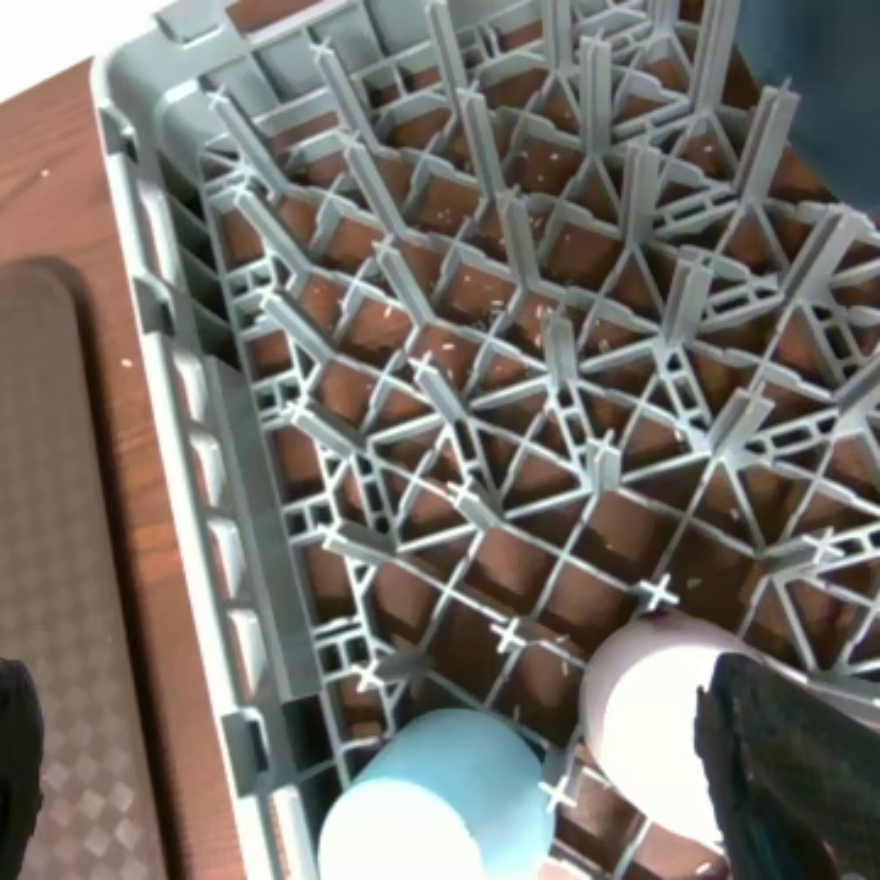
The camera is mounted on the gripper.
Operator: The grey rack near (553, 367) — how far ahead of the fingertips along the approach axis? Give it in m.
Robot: about 0.257 meters
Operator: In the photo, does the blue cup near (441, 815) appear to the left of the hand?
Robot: no
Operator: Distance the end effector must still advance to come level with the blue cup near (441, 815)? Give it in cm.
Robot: about 11.5 centimeters
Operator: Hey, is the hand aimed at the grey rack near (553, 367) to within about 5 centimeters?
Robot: no
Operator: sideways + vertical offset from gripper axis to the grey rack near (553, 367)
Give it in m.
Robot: right: 0.085 meters; down: 0.046 meters
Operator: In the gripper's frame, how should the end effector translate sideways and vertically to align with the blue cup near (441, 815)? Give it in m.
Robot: right: 0.028 meters; down: 0.152 meters
